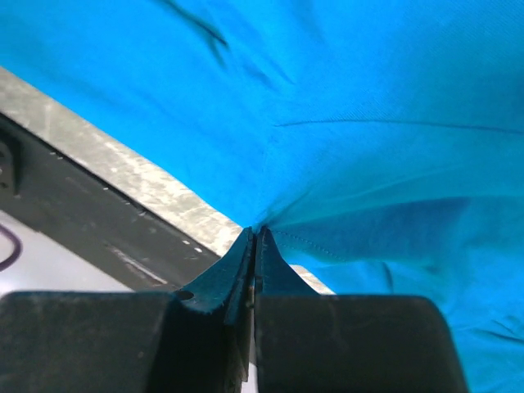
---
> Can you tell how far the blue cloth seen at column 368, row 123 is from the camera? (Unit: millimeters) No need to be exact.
About 143 mm.
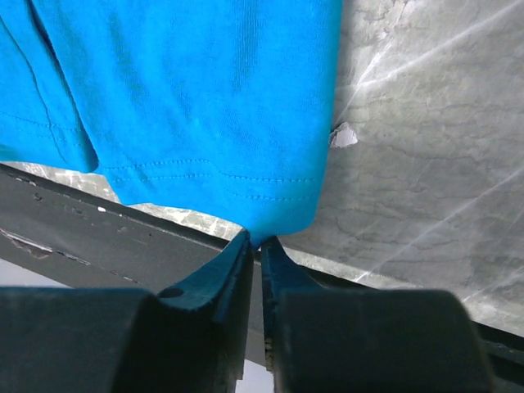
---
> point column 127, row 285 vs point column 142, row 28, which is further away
Point column 127, row 285.
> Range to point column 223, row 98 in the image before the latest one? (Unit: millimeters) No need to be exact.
About 163 mm.
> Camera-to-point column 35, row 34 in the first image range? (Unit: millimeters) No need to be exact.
About 176 mm.
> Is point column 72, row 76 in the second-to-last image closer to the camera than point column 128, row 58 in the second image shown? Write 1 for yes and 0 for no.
0
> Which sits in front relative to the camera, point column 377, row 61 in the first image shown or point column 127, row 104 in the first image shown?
Point column 377, row 61 in the first image shown.
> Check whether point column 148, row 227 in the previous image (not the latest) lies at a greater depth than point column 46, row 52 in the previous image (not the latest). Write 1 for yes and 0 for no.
1
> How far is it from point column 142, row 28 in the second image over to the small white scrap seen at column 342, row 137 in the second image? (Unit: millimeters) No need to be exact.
About 74 mm.
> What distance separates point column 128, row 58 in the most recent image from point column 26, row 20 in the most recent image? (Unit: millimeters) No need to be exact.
About 42 mm.
